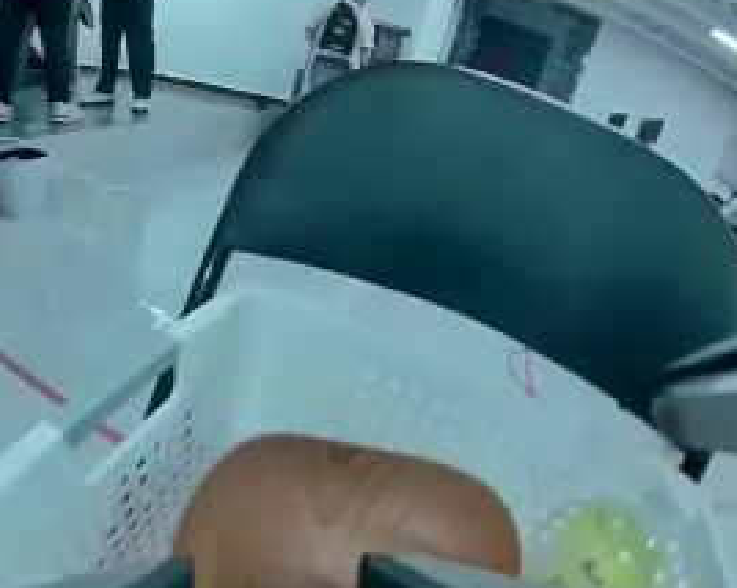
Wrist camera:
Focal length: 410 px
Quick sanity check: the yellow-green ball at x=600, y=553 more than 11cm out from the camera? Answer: yes
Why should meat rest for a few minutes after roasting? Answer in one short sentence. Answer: Resting helps the meat keep its juices when it is sliced.
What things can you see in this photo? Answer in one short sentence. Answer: There is a white plastic basket holding a smooth brown object and a yellow-green ball, with a dark chair behind it and people in the background.
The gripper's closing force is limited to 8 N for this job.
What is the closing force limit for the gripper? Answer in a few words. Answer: It is 8 N.
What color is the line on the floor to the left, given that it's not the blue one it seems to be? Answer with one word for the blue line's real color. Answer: Red
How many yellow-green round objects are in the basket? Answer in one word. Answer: One
